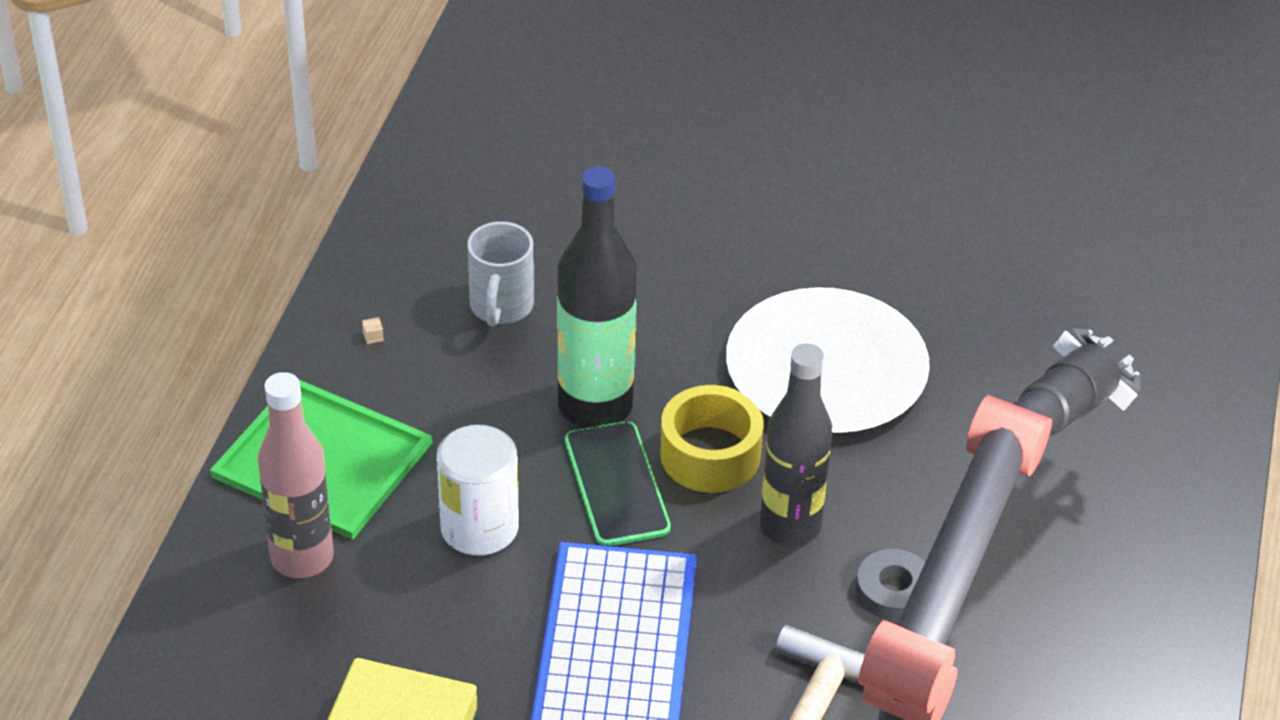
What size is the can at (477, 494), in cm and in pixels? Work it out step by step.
Real span ≈ 12.5 cm
Opposite edges: (476, 425), (479, 554)
Apparent span = √((479 - 476)² + (554 - 425)²) = 129 px
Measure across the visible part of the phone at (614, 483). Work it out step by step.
Real span ≈ 7.3 cm
Opposite edges: (582, 494), (651, 472)
Apparent span = √((651 - 582)² + (494 - 472)²) = 72 px
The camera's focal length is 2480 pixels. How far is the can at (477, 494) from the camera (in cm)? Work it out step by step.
Distance from the camera = focal length × real span / apparent span = 2480 × 12.5 / 129 = 240.3 cm
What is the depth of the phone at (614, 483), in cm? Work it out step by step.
Distance from the camera = focal length × real span / apparent span = 2480 × 7.3 / 72 = 251.4 cm
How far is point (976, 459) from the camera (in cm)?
216.7
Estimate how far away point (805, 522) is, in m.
2.356
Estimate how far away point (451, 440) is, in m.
2.316
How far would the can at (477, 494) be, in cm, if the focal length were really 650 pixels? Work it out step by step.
Distance from the camera = focal length × real span / apparent span = 650 × 12.5 / 129 = 63.0 cm
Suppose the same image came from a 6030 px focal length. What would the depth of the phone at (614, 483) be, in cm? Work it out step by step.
Distance from the camera = focal length × real span / apparent span = 6030 × 7.3 / 72 = 611.4 cm
